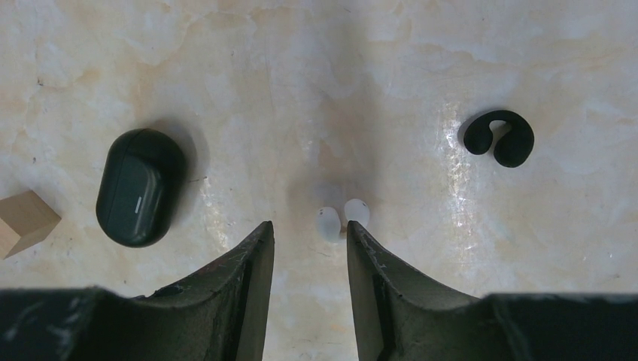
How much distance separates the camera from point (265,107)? 16cm
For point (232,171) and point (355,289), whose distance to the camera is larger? point (232,171)
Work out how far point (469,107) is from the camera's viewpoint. 14cm
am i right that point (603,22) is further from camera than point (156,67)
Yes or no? no
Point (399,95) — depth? 15cm
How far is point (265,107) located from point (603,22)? 15cm
